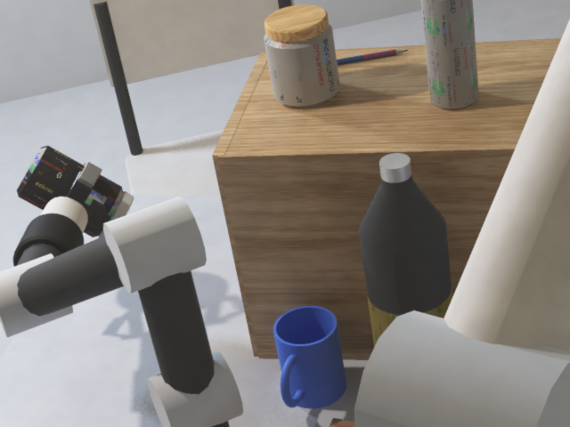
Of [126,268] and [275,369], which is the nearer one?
[126,268]

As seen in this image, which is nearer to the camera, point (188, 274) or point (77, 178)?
point (188, 274)

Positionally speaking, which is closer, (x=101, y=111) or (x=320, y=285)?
(x=320, y=285)

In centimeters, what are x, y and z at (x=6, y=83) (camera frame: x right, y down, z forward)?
(-93.8, -44.0, 403.1)

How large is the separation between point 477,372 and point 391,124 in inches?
26.00

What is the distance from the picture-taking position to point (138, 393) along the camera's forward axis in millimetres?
1410

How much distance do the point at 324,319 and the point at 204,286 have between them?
0.270m

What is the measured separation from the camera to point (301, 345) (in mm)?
1296

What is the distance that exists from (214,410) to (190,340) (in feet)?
0.261

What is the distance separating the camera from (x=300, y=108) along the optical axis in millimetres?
1345

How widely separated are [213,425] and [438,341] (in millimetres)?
512

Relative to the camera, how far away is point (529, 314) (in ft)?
2.201

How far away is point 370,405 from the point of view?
671 millimetres

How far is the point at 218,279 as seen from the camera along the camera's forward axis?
1.581 metres

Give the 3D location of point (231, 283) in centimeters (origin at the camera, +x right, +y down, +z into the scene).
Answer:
(-7.1, 9.2, 157.0)

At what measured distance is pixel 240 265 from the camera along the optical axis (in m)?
1.358

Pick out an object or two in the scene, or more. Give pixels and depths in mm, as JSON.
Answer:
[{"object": "mug", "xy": [310, 363], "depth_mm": 1308}]

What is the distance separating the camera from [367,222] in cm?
119.1
